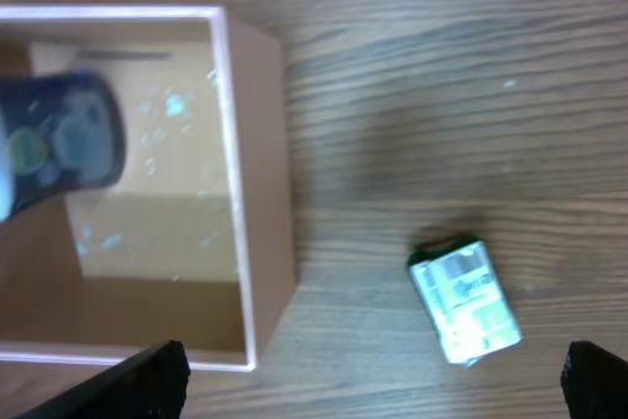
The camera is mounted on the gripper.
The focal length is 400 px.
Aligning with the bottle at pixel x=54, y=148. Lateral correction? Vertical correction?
Left: 7.4 inches and up: 0.5 inches.
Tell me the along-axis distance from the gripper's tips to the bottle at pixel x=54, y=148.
6.1 inches.
